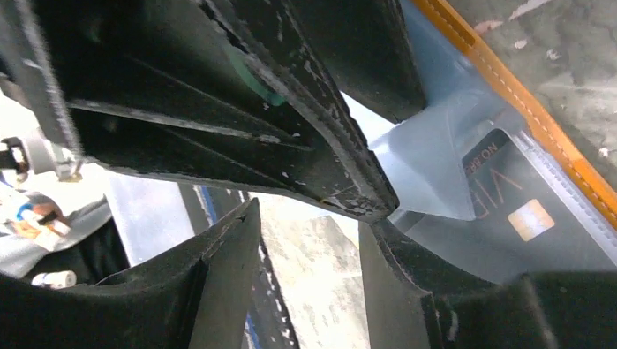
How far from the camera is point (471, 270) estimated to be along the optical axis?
134mm

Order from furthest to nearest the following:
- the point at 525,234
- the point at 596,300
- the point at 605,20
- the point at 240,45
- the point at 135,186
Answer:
the point at 135,186, the point at 525,234, the point at 605,20, the point at 240,45, the point at 596,300

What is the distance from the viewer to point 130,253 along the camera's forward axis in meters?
0.679

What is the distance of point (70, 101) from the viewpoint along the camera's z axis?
0.246ft

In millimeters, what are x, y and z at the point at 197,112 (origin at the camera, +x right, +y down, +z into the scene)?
(-24, -13, 82)

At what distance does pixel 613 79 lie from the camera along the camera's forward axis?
90 mm

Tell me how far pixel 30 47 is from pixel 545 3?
11.6 centimetres

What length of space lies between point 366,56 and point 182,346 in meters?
0.092

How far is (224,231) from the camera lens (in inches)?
4.28

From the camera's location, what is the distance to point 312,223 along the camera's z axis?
212mm

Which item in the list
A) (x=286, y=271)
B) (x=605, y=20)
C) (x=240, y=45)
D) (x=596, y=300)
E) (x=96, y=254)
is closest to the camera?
(x=596, y=300)

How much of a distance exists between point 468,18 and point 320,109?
0.232 ft

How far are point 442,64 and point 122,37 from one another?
91 millimetres

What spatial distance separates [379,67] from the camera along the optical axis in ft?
0.390

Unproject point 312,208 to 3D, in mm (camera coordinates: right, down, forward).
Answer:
(2, 19, 209)

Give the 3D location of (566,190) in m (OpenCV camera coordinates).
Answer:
(0.072, 0.004, 0.103)

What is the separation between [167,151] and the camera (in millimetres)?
98

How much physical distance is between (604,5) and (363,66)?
0.209 feet

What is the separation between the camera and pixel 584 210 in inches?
3.98

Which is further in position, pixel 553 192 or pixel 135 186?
pixel 135 186

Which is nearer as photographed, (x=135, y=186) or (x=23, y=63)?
(x=23, y=63)

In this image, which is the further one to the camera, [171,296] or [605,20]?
[605,20]

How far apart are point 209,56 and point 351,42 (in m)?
0.054
